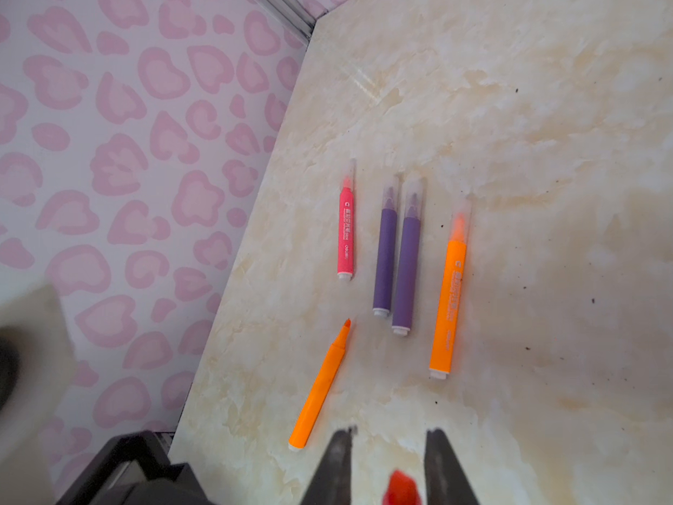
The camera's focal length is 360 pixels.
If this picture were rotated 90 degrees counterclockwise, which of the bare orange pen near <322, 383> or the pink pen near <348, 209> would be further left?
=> the pink pen
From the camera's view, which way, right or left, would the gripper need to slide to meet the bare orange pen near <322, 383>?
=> left
